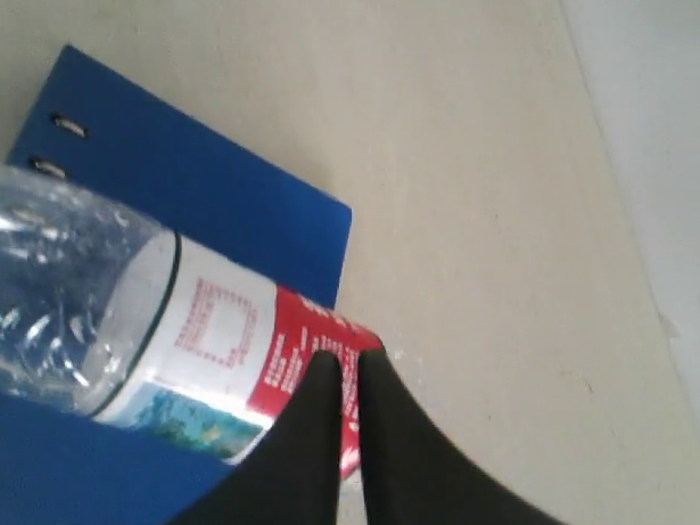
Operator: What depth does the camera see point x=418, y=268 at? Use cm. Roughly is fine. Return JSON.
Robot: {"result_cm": 33}
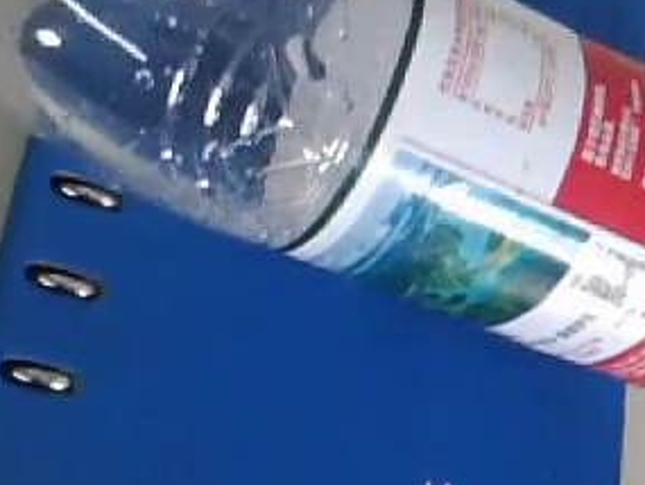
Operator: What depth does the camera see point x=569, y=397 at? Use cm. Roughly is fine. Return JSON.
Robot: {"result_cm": 26}
